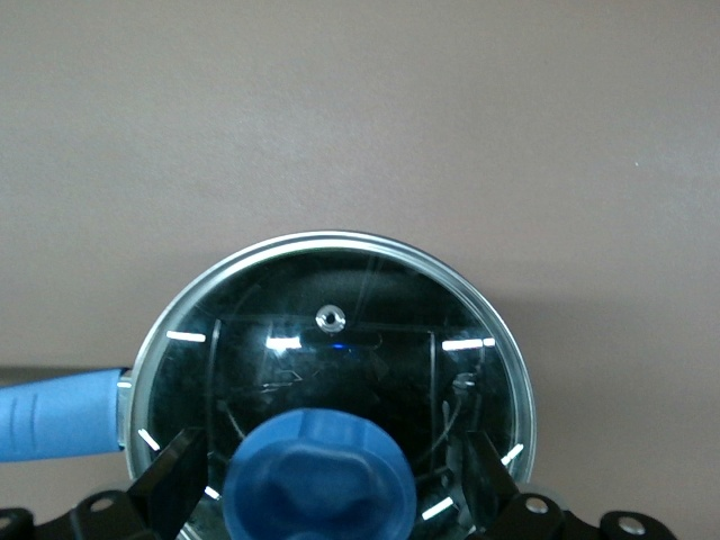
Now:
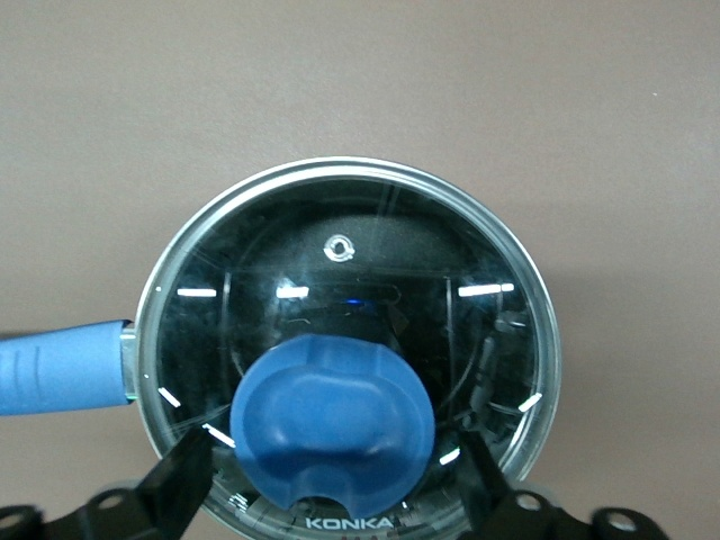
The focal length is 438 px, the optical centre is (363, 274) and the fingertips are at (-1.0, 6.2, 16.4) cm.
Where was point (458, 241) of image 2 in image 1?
[443, 302]
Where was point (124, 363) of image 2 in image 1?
[119, 411]
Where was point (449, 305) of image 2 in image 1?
[432, 356]
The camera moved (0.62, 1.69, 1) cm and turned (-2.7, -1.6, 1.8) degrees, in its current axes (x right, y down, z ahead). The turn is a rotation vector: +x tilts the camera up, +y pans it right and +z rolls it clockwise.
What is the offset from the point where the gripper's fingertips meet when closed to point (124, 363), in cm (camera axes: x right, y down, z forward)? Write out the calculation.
In image 1: (119, 411)
Lens distortion: small
Without the rotation = (119, 411) rotated by (2.7, 1.6, -1.8) degrees = (142, 394)
Disparity in y = 394 − 363 = 31 px
Pixels from centre = 394 − 274 = 120 px
Depth = (focal length × move down − pixels from centre × move ahead) / disparity = (438 × 1.69 − 120 × 1) / 31 = (740.22 − 120) / 31 = 620.22 / 31 = 20.0 cm
Right of the camera = (x − centre x) × depth / focal length = (124 − 363) × 20.0 / 438 = -10.9 cm
Down from the camera = (y − centre y) × depth / focal length = (363 − 274) × 20.0 / 438 = 4.1 cm
Offset = (right, down, depth) − fingertips = (-10.9, 4.1, 20.0) − (-1.0, 6.2, 16.4) = (-9.9, -2.1, 3.6) cm
Between the fingers? no
